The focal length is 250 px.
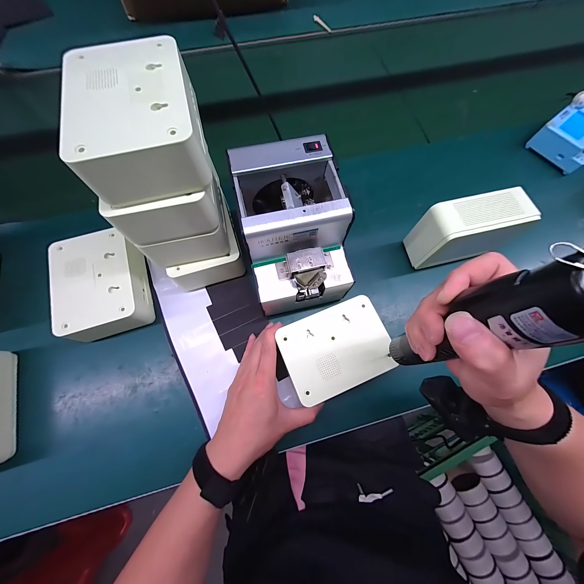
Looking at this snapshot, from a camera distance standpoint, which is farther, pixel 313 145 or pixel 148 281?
pixel 148 281

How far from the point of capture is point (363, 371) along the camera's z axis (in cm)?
30.9

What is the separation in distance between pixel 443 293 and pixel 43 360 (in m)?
0.525

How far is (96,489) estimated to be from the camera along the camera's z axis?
30.6 cm

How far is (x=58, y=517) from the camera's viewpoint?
0.978 ft

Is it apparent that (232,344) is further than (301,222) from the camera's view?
Yes

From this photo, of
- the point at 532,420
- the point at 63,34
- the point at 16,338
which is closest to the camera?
the point at 532,420

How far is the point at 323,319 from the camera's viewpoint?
332 millimetres

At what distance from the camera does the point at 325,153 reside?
30.0cm

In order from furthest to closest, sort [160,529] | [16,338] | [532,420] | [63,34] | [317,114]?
1. [63,34]
2. [317,114]
3. [16,338]
4. [160,529]
5. [532,420]

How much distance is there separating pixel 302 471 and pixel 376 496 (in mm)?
118

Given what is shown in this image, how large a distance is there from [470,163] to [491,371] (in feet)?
1.737

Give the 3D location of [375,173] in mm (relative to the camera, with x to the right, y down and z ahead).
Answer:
(162, -230, 485)

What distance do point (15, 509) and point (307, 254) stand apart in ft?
1.535

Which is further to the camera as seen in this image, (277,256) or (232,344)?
(232,344)

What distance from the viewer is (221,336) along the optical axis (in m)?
0.367

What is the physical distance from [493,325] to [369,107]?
58.7 centimetres

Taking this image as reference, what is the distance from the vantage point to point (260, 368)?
0.304m

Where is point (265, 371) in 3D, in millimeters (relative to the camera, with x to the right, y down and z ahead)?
(-32, 96, 298)

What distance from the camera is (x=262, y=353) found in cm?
31.9

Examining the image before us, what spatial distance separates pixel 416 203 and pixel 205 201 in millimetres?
386

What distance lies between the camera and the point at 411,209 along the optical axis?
0.455 meters

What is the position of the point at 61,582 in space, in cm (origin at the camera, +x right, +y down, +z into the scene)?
(-63.9, 80.6, 69.1)
